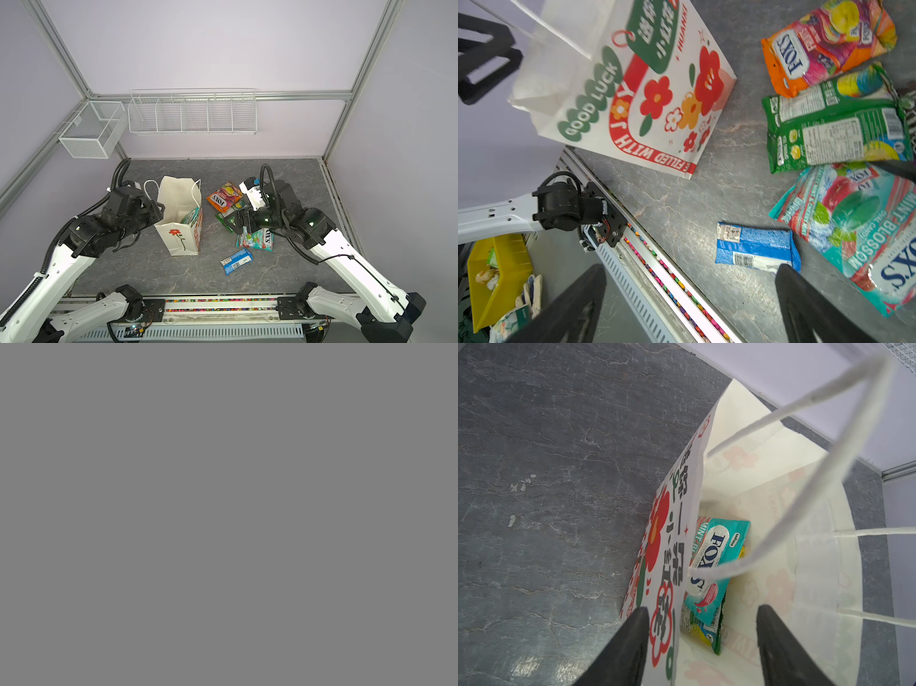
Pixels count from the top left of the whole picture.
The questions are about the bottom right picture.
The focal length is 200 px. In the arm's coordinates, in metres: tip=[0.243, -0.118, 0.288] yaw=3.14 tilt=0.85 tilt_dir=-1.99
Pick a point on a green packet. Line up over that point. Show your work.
Green packet: at (704, 635)
Spot straight below the gripper: (669, 606)
Offset right in the picture: about 0.083 m
Offset up in the picture: about -0.054 m
Picture right, in the arm's axes = (cos(yaw), sin(yaw)) = (cos(3.14), sin(3.14)) = (-1.000, 0.002)
Picture up, in the arm's axes = (-sin(yaw), cos(yaw)) = (-0.002, -1.000)
Move = offset right * picture right + offset up * picture up = 0.083 * (-1.000, 0.002) + (-0.054) * (-0.002, -1.000) = (-0.083, 0.054) m
Target = tip + move = (0.243, -0.118) + (-0.083, 0.054) = (0.160, -0.064) m
Distance to move = sqrt((-0.083)^2 + 0.054^2) = 0.099 m
Lined up before the move (within 0.02 m)? 0.099 >= 0.02, so no
